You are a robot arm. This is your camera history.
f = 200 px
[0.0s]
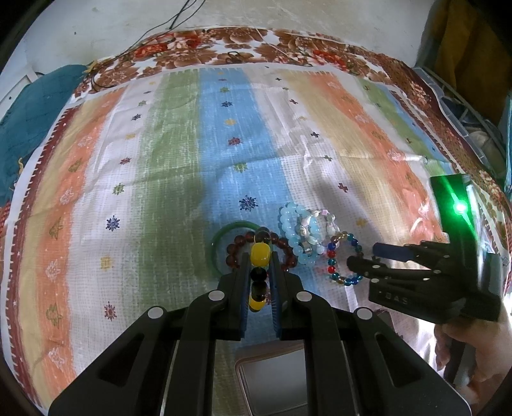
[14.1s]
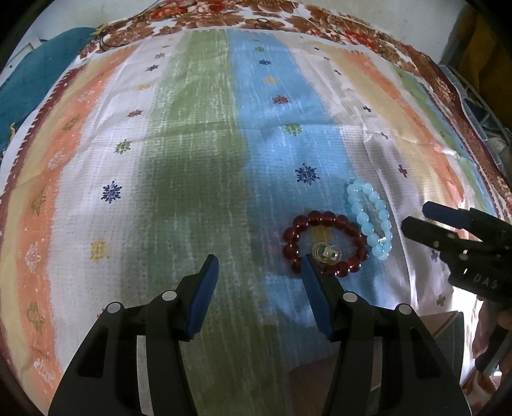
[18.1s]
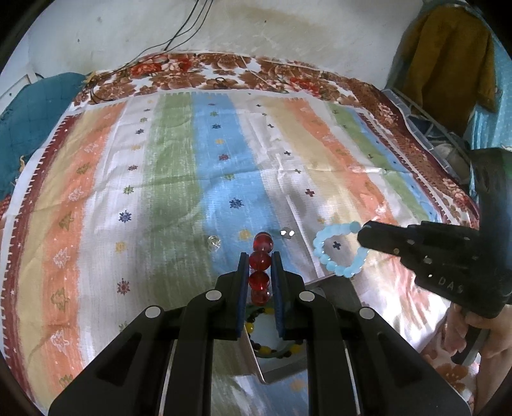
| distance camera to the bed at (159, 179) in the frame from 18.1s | 32.2cm |
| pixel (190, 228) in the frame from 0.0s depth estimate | 22.8cm |
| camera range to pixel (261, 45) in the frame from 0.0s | 52.4cm |
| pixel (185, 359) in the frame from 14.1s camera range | 10.2cm |
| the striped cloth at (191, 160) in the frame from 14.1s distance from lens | 17.3cm |
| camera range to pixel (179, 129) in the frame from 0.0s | 30.6cm |
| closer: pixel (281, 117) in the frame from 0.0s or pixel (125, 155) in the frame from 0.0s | pixel (125, 155) in the frame from 0.0s |
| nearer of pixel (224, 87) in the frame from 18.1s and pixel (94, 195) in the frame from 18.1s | pixel (94, 195) in the frame from 18.1s |
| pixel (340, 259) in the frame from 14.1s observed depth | 15.4cm |
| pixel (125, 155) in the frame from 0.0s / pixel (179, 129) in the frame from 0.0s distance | 10.8cm |
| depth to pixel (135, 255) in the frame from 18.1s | 23.1cm |
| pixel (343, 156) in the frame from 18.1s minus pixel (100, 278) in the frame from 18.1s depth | 29.4cm |
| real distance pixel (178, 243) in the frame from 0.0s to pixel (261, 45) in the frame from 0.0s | 71.6cm |
